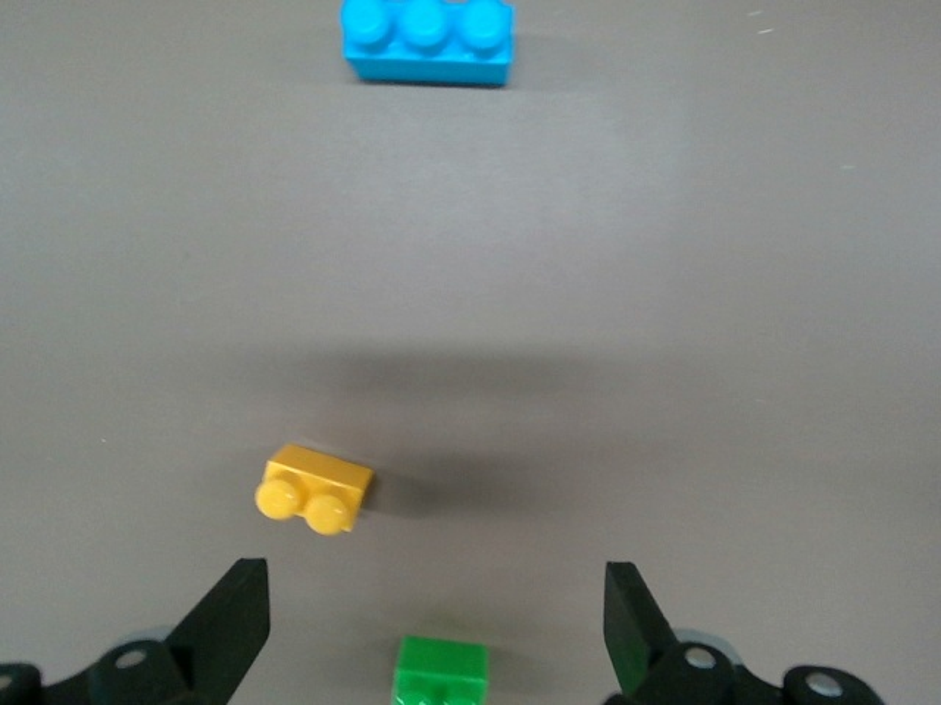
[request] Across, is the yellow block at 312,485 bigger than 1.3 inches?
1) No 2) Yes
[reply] 2
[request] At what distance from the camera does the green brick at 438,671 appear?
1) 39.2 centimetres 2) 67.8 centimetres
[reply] 1
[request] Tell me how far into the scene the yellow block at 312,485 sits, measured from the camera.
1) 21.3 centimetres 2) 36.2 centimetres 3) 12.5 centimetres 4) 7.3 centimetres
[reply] 2
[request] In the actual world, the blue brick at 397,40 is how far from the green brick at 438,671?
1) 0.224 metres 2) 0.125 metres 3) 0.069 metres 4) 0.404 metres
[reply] 4
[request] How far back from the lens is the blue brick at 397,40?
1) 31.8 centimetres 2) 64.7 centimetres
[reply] 1
